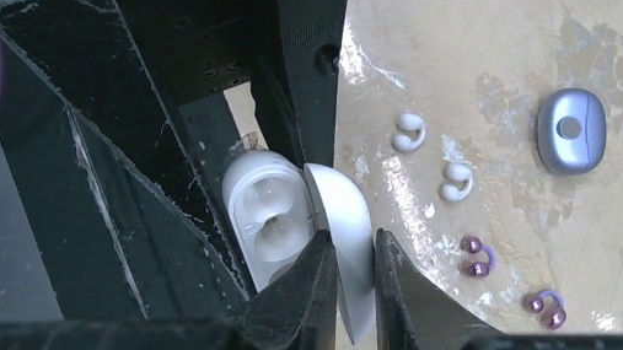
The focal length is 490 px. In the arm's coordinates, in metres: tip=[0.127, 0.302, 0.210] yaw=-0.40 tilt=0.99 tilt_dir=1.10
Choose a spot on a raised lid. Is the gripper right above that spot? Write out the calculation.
Raised lid: pixel (354, 247)
Where the gripper would land: (356, 238)
Error right in the picture ≈ -0.002 m
Error up in the picture ≈ -0.002 m
Picture right, in the arm's axes = (cos(yaw), sin(yaw)) = (cos(-0.40), sin(-0.40)) = (0.921, -0.389)
Picture up, in the arm's axes = (-sin(yaw), cos(yaw)) = (0.389, 0.921)
Move = error right × picture right + error up × picture up = -0.002 × (0.921, -0.389) + (-0.002) × (0.389, 0.921) = (-0.003, -0.001) m
Goal = tip + move = (0.127, 0.302) + (-0.003, -0.001) = (0.124, 0.301) m
Distance to move = √((-0.003)² + (-0.001)²) = 0.003 m
Lined up (within 0.02 m)? 0.003 < 0.02, so yes
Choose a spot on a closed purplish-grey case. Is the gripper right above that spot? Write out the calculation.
Closed purplish-grey case: pixel (570, 130)
Where the gripper would land: (356, 238)
Error right in the picture ≈ 0.167 m
Error up in the picture ≈ 0.073 m
Picture right, in the arm's axes = (cos(yaw), sin(yaw)) = (cos(-0.40), sin(-0.40)) = (0.921, -0.389)
Picture up, in the arm's axes = (-sin(yaw), cos(yaw)) = (0.389, 0.921)
Move = error right × picture right + error up × picture up = 0.167 × (0.921, -0.389) + 0.073 × (0.389, 0.921) = (0.182, 0.002) m
Goal = tip + move = (0.127, 0.302) + (0.182, 0.002) = (0.309, 0.304) m
Distance to move = √(0.182² + 0.002²) = 0.182 m
Lined up (within 0.02 m)? 0.182 ≥ 0.02, so no
